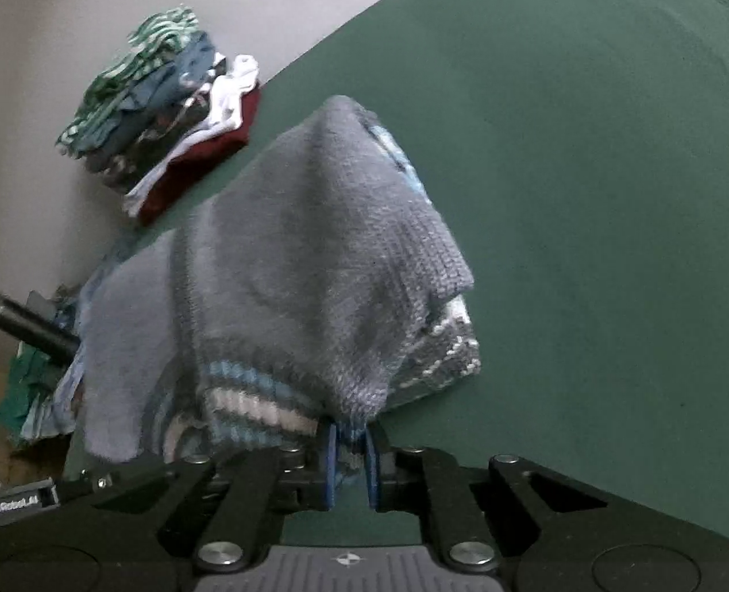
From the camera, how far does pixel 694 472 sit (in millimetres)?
89

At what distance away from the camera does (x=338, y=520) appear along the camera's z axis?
0.16 metres

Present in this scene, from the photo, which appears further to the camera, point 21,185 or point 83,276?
point 83,276

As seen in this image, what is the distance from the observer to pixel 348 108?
0.16 meters

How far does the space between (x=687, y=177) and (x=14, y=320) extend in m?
0.84

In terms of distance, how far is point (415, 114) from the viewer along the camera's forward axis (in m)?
0.28

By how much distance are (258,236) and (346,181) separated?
0.133 ft

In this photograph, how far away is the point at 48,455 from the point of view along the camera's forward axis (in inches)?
39.46

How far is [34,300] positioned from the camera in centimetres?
72.8

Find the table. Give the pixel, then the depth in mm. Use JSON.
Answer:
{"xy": [608, 180], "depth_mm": 160}

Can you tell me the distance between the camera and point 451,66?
0.29 metres

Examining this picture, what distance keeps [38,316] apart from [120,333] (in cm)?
58.5

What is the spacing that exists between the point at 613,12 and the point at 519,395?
0.891 feet

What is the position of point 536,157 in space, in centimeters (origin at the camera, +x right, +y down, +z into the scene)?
(8.5, -6.9, 19.3)

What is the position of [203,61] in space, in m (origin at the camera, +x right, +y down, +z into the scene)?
(-0.215, -0.325, 0.494)

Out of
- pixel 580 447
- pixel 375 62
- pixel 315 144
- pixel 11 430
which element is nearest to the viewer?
pixel 580 447

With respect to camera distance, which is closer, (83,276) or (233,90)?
(233,90)

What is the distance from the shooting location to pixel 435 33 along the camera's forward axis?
1.138 ft
